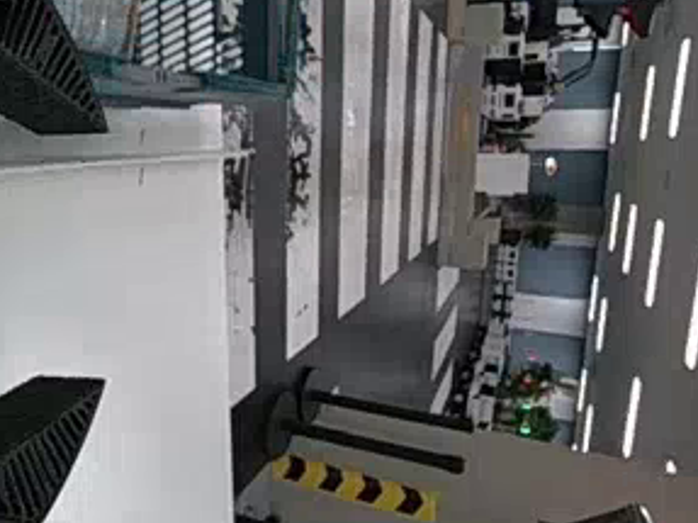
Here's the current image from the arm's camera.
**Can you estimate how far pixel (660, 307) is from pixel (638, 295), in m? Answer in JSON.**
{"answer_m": 1.37}

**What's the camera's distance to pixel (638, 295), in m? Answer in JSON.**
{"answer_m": 8.55}

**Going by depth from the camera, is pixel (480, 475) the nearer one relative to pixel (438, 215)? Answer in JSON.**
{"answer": true}

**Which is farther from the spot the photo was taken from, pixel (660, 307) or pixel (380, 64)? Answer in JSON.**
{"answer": "pixel (660, 307)"}

